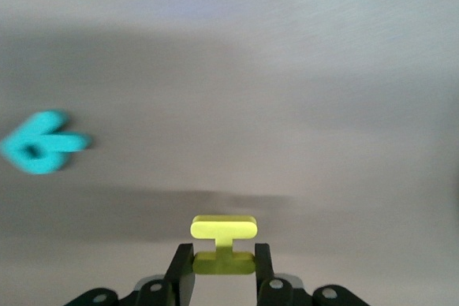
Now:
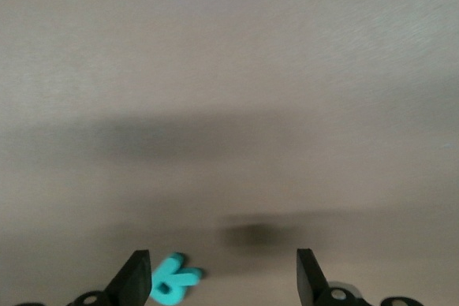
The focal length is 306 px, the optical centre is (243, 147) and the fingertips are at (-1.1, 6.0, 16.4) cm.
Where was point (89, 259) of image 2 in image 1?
out of view
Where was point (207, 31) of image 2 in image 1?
out of view
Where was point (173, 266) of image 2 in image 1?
[50, 125]
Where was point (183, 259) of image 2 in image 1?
[66, 120]
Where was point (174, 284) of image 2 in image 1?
[48, 148]
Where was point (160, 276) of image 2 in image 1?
[27, 135]
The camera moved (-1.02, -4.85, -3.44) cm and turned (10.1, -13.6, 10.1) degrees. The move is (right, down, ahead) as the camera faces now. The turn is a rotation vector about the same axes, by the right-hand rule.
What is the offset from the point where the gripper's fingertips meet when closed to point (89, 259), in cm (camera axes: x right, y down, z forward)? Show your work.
In image 1: out of view, so can't triangulate
Depth by eye ≈ 21.5 cm
Right of the camera ≈ -11.0 cm
Down from the camera ≈ 8.0 cm
From the fingertips = (right, down, depth) - fingertips = (-11.0, 8.0, 21.5) - (-1.1, 6.0, 16.4) = (-9.9, 2.0, 5.1) cm
If I closed now, would that point be between the fingertips? no
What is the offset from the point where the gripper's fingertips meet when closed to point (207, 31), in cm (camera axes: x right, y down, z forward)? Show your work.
In image 1: out of view, so can't triangulate
Depth by eye ≈ 17.8 cm
Right of the camera = (x - centre x) * depth / focal length = (207 - 243) * 17.8 / 306 = -2.1 cm
Down from the camera = (y - centre y) * depth / focal length = (31 - 147) * 17.8 / 306 = -6.7 cm
From the fingertips = (right, down, depth) - fingertips = (-2.1, -6.7, 17.8) - (-1.1, 6.0, 16.4) = (-1.0, -12.7, 1.4) cm
If I closed now, would that point be between the fingertips? no
